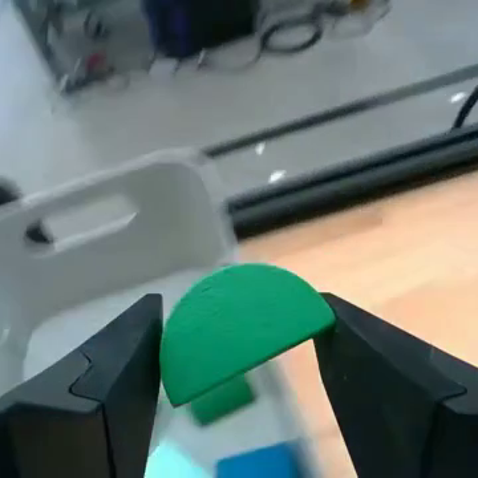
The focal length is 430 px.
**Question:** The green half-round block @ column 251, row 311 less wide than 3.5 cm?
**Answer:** yep

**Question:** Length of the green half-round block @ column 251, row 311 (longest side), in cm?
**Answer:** 3.3

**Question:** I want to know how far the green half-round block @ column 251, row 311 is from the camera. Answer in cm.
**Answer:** 8.8

